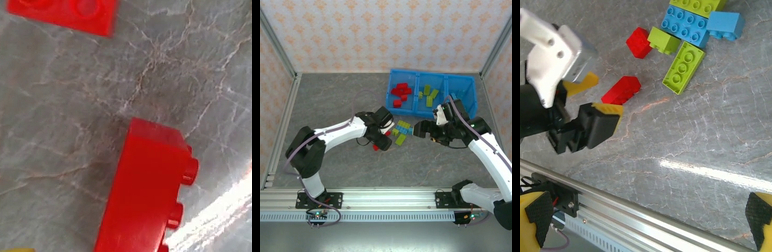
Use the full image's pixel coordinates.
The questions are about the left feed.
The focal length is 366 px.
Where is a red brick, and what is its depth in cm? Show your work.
Pixel: (136, 222)
Endpoints: (102, 215), (165, 233)
Apparent span = √((165 - 102)² + (233 - 215)²) = 66 px
Actual span ≈ 2.0 cm
Distance = focal length · actual span / apparent span = 366 · 2.0 / 66 = 11.1 cm
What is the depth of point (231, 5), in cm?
13.0
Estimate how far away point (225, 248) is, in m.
0.15
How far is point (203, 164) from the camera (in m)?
0.14
